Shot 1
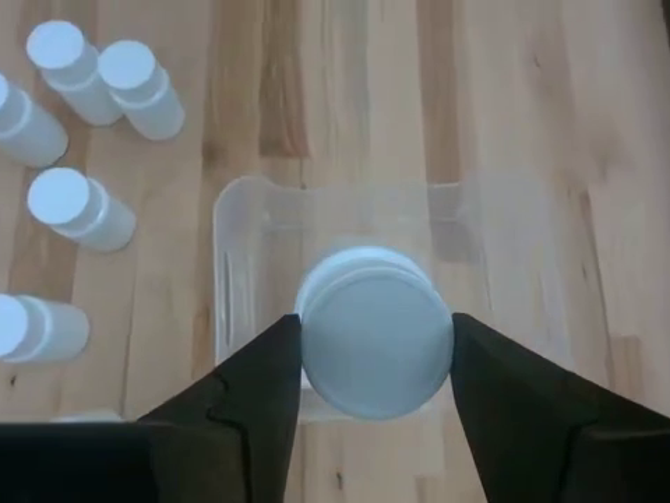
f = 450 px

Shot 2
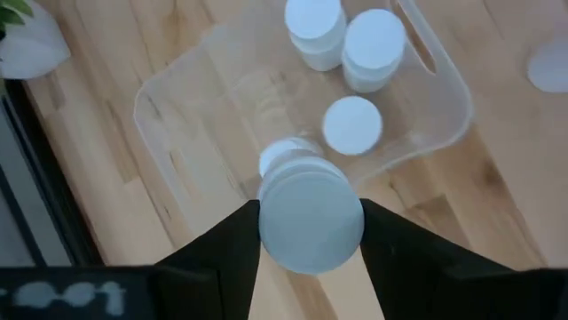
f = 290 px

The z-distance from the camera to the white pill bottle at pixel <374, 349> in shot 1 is 10.3 centimeters.
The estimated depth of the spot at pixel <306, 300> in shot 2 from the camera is 27.2 centimeters.
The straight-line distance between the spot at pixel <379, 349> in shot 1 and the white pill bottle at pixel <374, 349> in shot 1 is 0.1 centimeters.
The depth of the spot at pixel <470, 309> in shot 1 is 33.7 centimeters.
